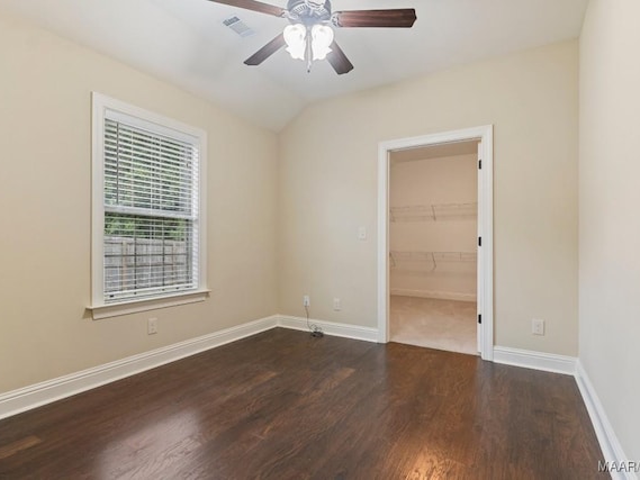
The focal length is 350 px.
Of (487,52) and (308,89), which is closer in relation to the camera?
(487,52)

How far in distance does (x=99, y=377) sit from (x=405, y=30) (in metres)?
3.56

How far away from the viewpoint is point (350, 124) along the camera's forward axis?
3863 mm

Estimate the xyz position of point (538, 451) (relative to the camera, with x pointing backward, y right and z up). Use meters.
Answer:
(-1.80, 1.11, -1.08)

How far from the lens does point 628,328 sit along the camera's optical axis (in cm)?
155

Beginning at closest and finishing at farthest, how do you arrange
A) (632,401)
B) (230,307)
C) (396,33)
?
(632,401) < (396,33) < (230,307)

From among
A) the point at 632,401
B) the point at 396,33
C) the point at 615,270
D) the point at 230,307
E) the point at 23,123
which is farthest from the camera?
the point at 230,307

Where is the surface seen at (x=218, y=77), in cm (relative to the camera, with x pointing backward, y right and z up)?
(-320, -95, 153)

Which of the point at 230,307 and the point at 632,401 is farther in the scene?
the point at 230,307

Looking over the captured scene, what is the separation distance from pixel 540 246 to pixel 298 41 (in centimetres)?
251

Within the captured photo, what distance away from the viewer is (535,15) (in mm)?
2587

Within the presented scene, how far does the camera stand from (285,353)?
328cm

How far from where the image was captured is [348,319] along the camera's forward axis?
3.88 m

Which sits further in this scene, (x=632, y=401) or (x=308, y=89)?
(x=308, y=89)

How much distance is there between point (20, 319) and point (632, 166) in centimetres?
338

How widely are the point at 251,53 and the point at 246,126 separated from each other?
937 millimetres

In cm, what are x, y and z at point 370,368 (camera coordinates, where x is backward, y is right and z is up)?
(-294, 43, -109)

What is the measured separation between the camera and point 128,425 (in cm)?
197

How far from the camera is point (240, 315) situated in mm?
3810

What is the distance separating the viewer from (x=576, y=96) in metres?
2.85

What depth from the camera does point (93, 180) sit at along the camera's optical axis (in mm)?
2483

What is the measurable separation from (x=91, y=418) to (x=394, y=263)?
18.6 ft

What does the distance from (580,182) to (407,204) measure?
13.0ft
